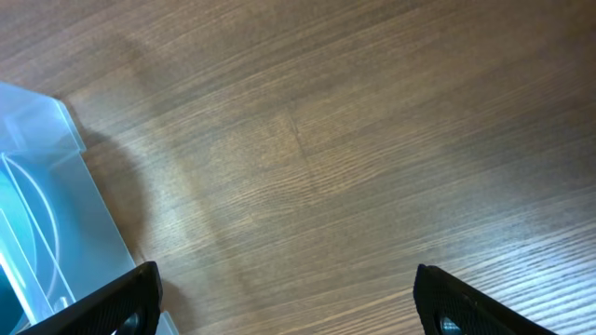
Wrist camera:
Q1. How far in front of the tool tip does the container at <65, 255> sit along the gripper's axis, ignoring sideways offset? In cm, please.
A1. Around 13.7 cm.

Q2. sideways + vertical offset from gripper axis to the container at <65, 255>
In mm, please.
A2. 206 mm to the left / 112 mm down.

